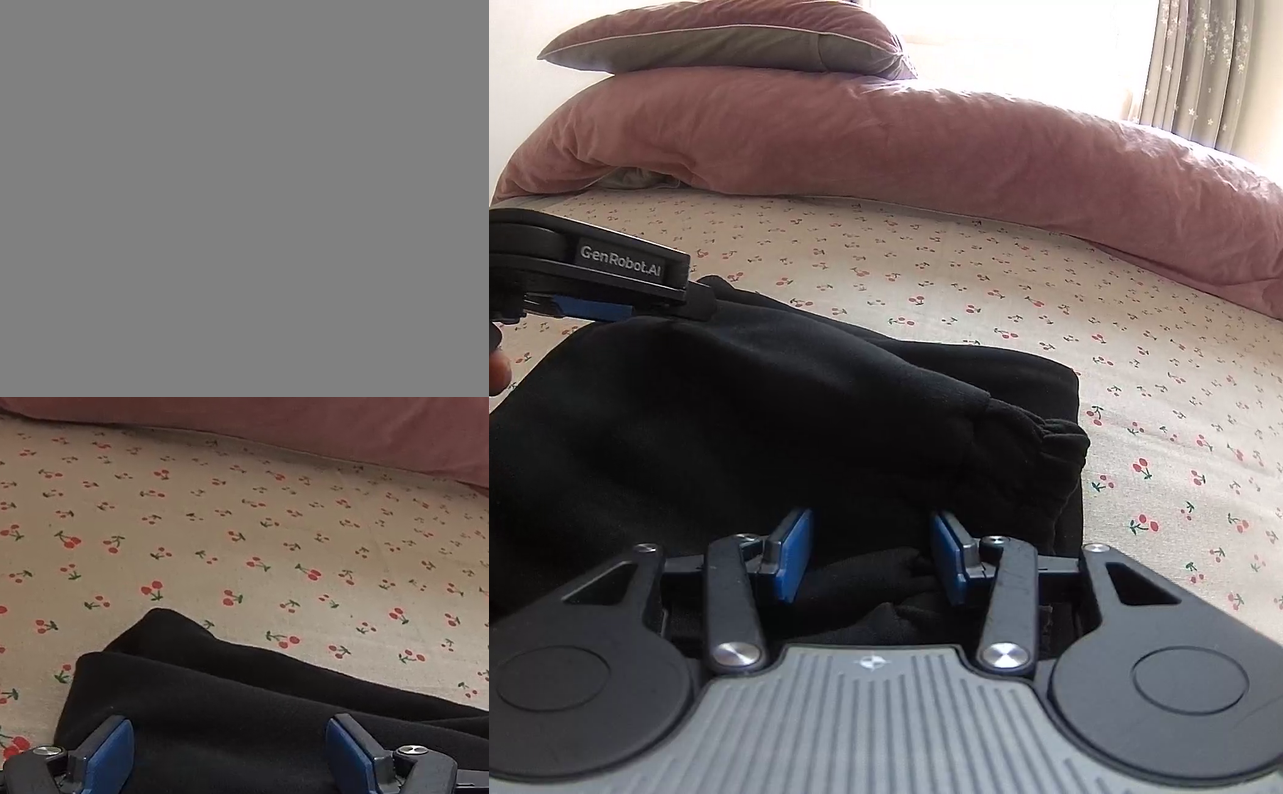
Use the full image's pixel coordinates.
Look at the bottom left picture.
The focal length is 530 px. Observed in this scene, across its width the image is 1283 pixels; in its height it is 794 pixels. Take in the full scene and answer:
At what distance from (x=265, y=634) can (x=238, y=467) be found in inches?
8.57

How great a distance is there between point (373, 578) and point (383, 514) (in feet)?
0.37

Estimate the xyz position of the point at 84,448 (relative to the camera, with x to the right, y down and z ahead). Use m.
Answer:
(-0.132, -0.122, 0.412)

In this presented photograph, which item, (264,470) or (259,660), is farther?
(264,470)

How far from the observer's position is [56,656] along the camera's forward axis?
234 millimetres

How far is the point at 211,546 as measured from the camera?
33.8 cm

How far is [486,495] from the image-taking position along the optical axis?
574 millimetres

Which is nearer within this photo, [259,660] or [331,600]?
[259,660]

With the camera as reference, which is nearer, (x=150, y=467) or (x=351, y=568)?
(x=351, y=568)

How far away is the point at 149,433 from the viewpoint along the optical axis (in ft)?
1.55

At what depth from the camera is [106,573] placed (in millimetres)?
293

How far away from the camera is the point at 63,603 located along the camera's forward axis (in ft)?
0.86

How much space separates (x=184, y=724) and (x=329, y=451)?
38.4cm

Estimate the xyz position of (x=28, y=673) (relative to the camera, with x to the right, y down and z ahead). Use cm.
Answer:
(-9.6, 3.5, 22.1)

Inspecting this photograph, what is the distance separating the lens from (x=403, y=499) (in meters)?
0.49

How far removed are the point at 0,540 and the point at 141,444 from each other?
0.633 feet

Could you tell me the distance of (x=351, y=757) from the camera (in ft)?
0.36

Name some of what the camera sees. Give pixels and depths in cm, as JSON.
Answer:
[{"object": "folded black pants", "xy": [230, 712], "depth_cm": 17.7}]
